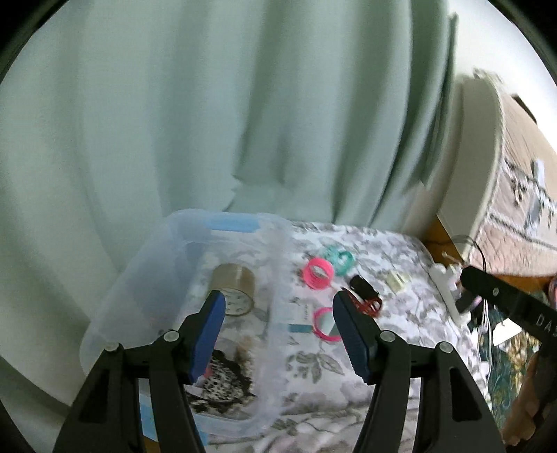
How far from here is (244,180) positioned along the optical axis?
56.5cm

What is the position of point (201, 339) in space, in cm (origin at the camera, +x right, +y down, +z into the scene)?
(-3.1, 4.1, 7.7)

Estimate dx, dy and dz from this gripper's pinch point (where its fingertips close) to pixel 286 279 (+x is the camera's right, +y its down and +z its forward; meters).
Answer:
(0.010, 0.010, 0.107)

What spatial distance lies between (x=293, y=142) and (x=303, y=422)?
511 mm

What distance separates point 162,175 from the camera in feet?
1.372

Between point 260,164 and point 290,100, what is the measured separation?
0.180 meters

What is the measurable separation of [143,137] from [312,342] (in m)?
0.439

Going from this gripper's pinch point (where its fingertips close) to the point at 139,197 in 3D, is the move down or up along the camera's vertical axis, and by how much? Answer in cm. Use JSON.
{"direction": "up", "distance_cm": 10.7}

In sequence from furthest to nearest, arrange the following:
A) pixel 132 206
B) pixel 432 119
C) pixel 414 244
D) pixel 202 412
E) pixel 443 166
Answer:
pixel 414 244 > pixel 443 166 > pixel 432 119 > pixel 132 206 > pixel 202 412

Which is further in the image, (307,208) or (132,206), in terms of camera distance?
(307,208)

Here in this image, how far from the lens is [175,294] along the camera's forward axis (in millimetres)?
339

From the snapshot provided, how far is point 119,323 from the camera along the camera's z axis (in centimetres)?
19.3

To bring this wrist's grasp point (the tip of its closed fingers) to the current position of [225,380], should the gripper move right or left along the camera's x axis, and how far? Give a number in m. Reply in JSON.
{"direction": "left", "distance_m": 0.066}

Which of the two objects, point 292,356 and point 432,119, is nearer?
point 292,356

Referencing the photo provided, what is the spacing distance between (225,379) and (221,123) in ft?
1.543

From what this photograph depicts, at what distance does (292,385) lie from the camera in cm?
26.5

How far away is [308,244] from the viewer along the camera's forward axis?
543 mm

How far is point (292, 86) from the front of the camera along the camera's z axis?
1.164ft

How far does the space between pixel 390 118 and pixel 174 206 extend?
1.779ft

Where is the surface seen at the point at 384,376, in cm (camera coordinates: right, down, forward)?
(3.5, 4.5, 5.3)

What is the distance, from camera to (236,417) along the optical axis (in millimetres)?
219

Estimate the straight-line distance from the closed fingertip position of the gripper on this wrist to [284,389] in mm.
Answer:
226

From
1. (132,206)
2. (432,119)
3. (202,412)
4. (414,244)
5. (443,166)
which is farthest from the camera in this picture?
(414,244)

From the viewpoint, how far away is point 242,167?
0.534 metres

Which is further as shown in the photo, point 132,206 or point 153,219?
point 153,219

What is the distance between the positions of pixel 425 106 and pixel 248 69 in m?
0.411

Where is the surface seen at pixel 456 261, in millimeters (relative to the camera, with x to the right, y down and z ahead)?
(449, 54, 393)
